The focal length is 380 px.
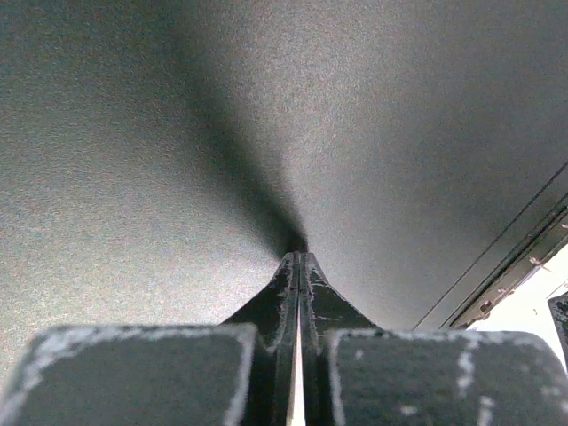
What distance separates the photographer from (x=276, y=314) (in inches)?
3.39

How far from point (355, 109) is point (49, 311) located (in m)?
0.120

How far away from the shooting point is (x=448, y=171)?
144 mm

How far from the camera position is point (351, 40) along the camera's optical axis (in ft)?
0.331

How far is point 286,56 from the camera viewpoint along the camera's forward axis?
0.323 ft

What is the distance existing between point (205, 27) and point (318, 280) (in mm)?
72

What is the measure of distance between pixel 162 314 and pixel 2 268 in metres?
0.054

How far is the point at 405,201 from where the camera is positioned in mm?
148

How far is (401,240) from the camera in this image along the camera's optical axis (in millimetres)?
164

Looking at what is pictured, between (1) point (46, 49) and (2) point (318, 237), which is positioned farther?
(2) point (318, 237)

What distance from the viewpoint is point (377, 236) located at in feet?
0.514

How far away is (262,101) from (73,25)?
0.045m

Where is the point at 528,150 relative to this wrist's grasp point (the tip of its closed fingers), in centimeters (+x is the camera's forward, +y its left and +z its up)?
(0.1, -9.4, 4.5)

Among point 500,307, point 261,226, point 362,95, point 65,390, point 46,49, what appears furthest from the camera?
point 500,307

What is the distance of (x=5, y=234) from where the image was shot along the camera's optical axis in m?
0.108

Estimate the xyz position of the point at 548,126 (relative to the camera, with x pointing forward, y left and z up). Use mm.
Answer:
(145, -105, 34)

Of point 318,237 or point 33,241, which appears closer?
point 33,241

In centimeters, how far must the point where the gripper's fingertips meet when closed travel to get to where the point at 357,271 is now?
3.4

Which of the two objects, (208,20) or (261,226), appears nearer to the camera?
(208,20)

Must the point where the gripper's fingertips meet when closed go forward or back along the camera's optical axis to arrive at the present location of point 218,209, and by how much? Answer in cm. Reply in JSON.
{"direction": "back", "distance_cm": 2.5}

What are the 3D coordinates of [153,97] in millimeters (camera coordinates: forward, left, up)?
(95, 32, 28)

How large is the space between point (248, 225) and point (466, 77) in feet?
0.283

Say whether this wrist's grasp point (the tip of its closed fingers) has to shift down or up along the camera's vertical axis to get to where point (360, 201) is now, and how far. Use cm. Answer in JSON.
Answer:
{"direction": "up", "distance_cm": 2.3}

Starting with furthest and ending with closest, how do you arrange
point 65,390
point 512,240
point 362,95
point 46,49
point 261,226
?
point 512,240 → point 261,226 → point 362,95 → point 46,49 → point 65,390

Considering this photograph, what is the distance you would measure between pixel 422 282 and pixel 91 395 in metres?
0.184

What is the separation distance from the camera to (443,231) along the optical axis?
16.9 cm

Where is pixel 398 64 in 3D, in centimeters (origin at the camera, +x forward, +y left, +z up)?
(10.9, -3.3, 4.3)
